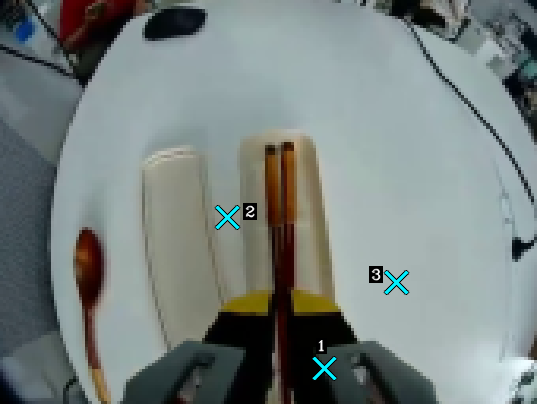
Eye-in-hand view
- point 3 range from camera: 14 centimetres
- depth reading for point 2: 15 centimetres
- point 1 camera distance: 5 centimetres
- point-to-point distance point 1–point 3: 13 centimetres
